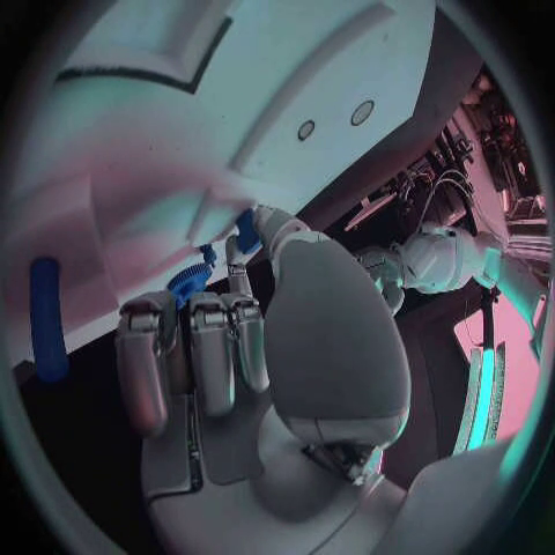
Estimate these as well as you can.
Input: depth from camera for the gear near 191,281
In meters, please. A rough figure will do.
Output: 0.17 m
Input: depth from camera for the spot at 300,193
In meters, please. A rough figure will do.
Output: 0.17 m
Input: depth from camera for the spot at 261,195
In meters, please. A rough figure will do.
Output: 0.12 m
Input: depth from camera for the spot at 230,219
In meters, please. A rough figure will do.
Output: 0.12 m
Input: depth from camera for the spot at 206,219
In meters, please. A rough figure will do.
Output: 0.10 m
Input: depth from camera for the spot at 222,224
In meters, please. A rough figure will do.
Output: 0.12 m
